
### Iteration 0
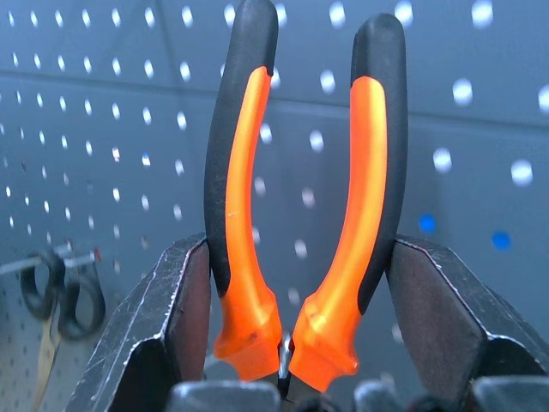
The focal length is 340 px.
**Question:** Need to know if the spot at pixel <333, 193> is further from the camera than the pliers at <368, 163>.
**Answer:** yes

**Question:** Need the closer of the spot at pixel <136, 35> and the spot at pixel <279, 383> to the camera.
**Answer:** the spot at pixel <279, 383>

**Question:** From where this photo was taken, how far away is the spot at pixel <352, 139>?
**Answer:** approximately 89 millimetres


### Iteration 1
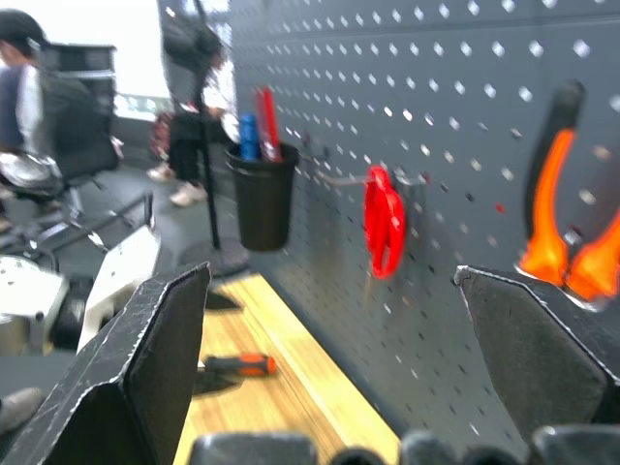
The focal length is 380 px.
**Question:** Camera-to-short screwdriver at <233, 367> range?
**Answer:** approximately 470 millimetres

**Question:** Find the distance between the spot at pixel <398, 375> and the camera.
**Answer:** approximately 384 millimetres

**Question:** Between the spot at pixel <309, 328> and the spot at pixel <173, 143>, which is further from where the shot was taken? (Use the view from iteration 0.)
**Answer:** the spot at pixel <173, 143>

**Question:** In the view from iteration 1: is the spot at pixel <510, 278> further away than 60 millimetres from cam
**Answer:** yes

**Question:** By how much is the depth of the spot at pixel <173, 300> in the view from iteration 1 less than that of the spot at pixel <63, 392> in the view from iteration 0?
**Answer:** 189 millimetres

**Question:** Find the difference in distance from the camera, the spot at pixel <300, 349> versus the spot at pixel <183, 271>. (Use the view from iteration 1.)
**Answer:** approximately 435 millimetres

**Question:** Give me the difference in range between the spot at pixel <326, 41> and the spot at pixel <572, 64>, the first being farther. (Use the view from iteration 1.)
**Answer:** approximately 179 millimetres

